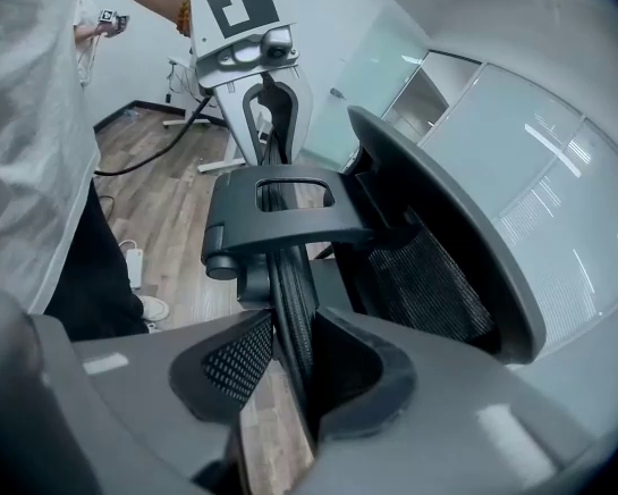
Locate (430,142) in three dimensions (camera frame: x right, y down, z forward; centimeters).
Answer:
(144.7, -118.1, 156.9)

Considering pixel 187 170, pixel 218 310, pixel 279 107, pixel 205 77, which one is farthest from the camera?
pixel 187 170

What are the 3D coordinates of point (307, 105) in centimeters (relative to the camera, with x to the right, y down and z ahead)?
(0.1, -15.5, 15.1)

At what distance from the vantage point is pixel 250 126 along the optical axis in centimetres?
13.9

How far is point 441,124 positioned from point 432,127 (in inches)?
4.72

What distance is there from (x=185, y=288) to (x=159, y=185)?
94.2 cm

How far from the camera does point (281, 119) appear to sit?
16.9 cm

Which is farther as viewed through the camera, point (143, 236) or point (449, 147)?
point (449, 147)

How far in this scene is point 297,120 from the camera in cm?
15.6

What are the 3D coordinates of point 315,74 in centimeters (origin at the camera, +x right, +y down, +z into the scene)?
(12.8, -227.9, 163.1)

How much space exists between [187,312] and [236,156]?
1774 millimetres

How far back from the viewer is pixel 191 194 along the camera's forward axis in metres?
1.224

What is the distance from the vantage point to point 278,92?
14.5 cm

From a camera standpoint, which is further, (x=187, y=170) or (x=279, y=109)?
(x=187, y=170)

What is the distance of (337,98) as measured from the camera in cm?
195.2

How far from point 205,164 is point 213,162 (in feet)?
0.310

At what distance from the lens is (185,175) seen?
1.282 m

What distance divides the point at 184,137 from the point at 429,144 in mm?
2927

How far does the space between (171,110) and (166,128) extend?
489mm

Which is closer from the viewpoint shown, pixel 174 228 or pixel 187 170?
pixel 174 228

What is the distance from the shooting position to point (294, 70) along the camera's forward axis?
0.415 ft

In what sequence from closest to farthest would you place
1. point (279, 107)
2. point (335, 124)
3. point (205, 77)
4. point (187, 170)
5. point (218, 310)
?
point (205, 77) → point (279, 107) → point (218, 310) → point (187, 170) → point (335, 124)

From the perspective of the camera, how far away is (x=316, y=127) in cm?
232.7
